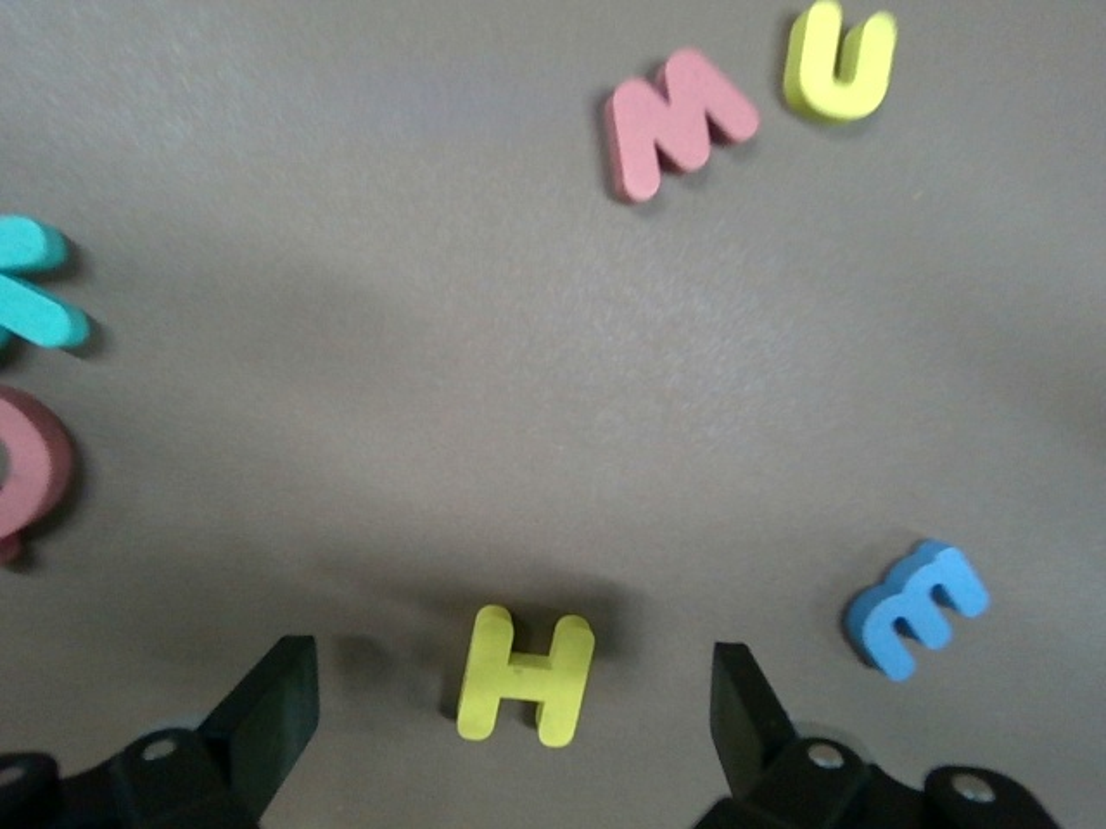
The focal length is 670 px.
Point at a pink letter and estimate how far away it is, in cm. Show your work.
Position in the image: (650, 121)
Edge pixels: (612, 155), (730, 83)
Size in pixels = sqrt((730 - 612)^2 + (155 - 83)^2) = 138 px
Physical size ≈ 3.2 cm
Distance = focal length * physical size / size in pixels = 670 * 3.2 / 138 = 15.5 cm
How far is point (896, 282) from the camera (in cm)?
17.3
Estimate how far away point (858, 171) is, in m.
0.167
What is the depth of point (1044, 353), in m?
0.185
